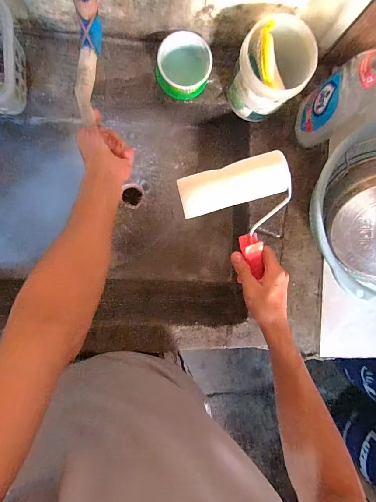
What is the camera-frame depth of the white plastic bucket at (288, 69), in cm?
50.7
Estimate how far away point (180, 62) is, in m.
0.50
